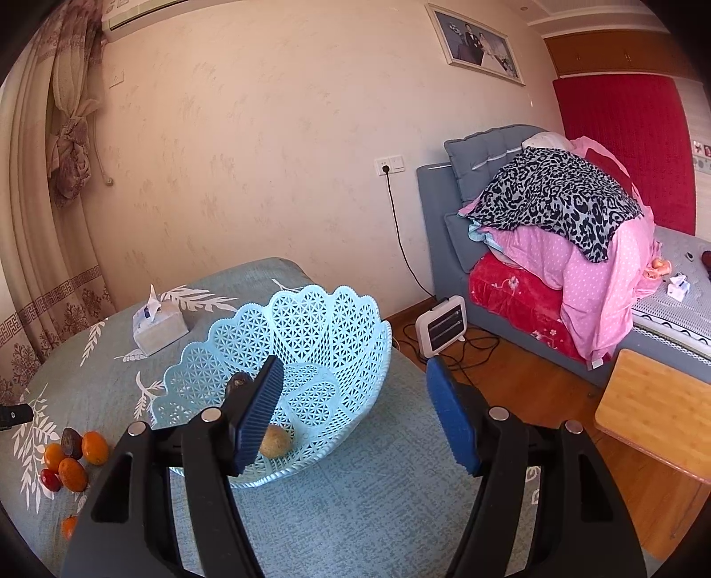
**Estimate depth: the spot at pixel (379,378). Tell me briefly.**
14.8 cm.

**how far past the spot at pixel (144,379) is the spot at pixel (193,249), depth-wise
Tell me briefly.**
Approximately 77.5 cm.

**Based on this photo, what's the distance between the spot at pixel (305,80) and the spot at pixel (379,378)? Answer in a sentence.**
It comes to 143.5 cm.

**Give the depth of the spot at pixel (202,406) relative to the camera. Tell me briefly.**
About 21.6 cm.

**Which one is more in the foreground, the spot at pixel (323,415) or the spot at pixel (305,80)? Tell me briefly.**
The spot at pixel (323,415), it seems.

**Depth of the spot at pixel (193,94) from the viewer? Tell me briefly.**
84.9 cm or so.

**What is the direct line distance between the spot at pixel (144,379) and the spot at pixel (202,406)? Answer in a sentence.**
I'd say 16.8 cm.

